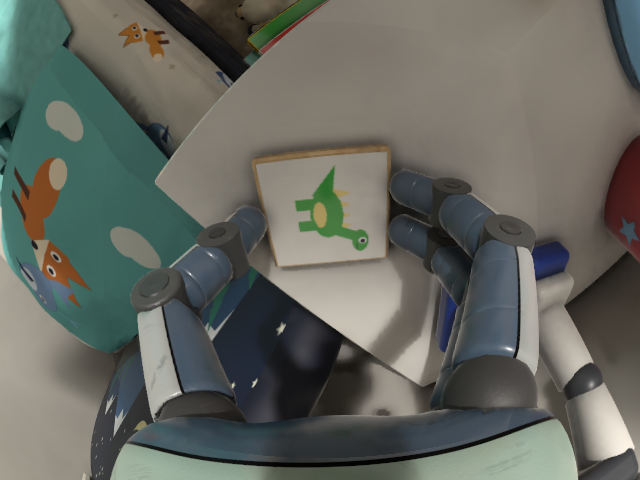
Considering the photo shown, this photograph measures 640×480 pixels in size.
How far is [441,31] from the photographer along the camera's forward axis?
8.5 centimetres

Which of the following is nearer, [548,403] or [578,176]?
[578,176]

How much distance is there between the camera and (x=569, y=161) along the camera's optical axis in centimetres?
11.3

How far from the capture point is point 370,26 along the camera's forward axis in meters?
0.086

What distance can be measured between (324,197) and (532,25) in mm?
137

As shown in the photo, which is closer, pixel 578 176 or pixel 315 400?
pixel 578 176

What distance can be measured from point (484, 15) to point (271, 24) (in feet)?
0.779

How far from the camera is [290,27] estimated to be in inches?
9.08

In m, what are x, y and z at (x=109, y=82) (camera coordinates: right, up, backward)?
(-0.341, 0.255, -0.307)

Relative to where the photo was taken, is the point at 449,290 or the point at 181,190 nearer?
the point at 449,290

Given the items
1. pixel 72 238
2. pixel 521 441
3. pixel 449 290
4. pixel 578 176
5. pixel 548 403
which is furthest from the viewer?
pixel 72 238

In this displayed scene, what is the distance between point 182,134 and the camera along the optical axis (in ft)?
1.217

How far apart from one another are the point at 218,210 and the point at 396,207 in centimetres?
8.9

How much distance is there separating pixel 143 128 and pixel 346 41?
0.412 meters

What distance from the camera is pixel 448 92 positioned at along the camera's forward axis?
0.329ft

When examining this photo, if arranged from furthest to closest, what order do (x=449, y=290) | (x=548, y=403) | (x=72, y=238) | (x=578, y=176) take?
1. (x=72, y=238)
2. (x=548, y=403)
3. (x=578, y=176)
4. (x=449, y=290)

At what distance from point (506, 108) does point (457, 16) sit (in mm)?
49

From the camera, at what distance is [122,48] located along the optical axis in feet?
0.917

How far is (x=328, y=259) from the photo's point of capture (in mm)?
143

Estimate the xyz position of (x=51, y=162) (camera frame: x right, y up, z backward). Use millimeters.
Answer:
(-403, 116, -266)

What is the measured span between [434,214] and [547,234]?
11.6 cm

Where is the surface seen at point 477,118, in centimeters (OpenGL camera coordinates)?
(7.3, 5.6, -10.6)

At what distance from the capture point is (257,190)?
0.127 m
